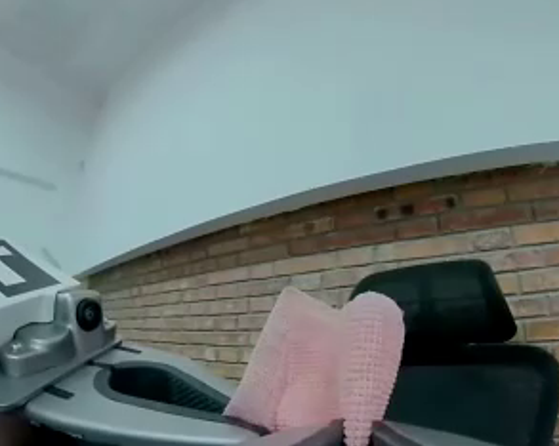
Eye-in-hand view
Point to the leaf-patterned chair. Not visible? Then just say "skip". skip
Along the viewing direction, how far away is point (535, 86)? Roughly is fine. 0.51 m.
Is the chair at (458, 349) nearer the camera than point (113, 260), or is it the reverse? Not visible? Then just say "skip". The chair at (458, 349).
